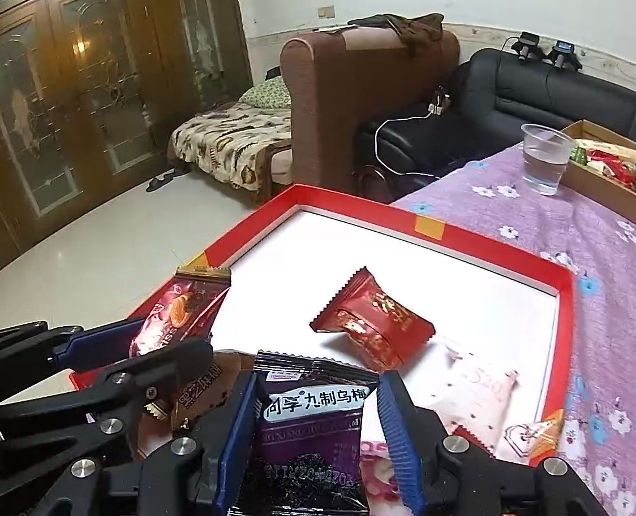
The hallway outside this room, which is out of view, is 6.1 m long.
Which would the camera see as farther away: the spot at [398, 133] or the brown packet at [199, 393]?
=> the spot at [398, 133]
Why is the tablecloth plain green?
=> The tablecloth is not plain green; it is purple with a floral pattern.
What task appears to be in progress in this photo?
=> The gripper appears to be picking up or placing a wrapped snack at a shallow box.
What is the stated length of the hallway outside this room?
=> 6.1 m
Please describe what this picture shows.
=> A black and blue gripper is positioned around a purple snack packet over a red-rimmed white box holding other wrapped items, in a room with a black sofa, a bed and a table with a floral cloth.
